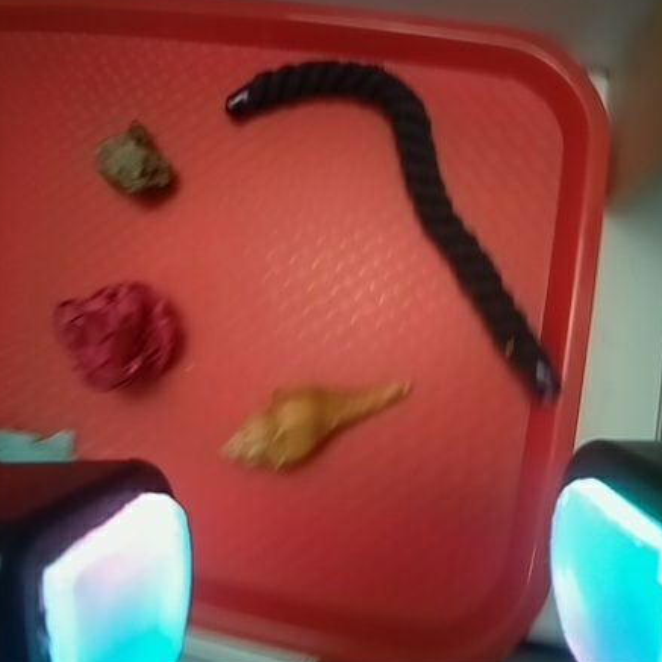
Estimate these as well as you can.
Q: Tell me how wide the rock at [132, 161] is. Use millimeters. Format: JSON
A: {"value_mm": 29}
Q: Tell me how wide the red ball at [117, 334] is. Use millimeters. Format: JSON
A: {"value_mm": 50}
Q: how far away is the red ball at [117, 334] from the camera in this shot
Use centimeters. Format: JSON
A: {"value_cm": 20.7}
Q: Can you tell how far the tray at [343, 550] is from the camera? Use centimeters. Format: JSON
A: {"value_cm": 22.7}
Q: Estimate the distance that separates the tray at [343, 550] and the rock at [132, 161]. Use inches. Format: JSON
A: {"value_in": 8.0}
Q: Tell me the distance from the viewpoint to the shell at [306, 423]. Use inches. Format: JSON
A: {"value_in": 8.3}
